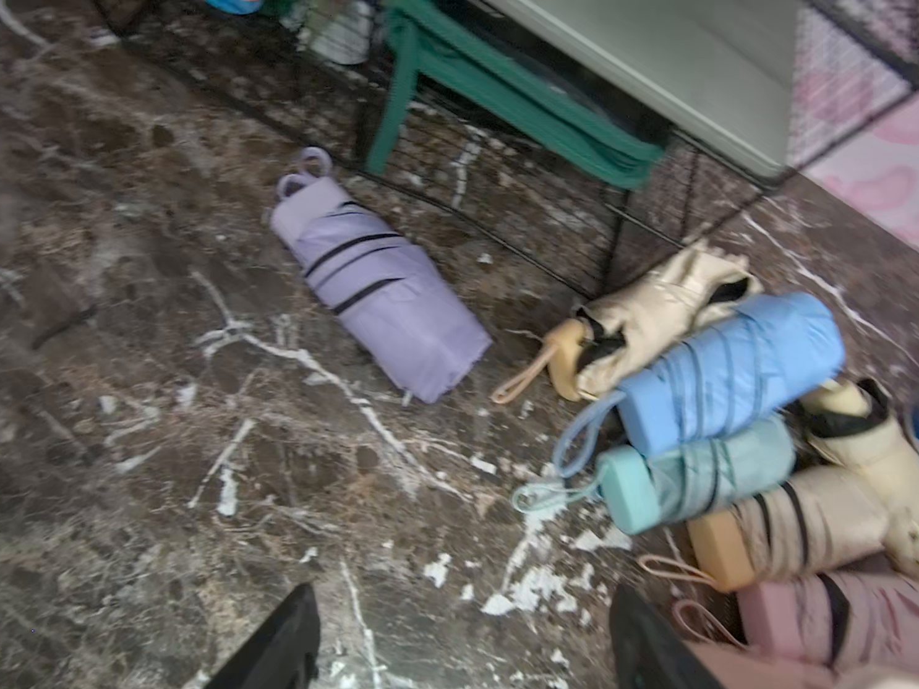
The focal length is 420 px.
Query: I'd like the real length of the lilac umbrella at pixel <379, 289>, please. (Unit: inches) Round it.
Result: 8 inches
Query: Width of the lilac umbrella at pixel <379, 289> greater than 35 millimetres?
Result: yes
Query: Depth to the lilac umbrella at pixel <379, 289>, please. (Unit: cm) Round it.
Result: 26 centimetres
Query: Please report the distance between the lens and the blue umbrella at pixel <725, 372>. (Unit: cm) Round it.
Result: 28 centimetres
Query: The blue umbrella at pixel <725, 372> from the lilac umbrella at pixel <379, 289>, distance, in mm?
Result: 233 millimetres
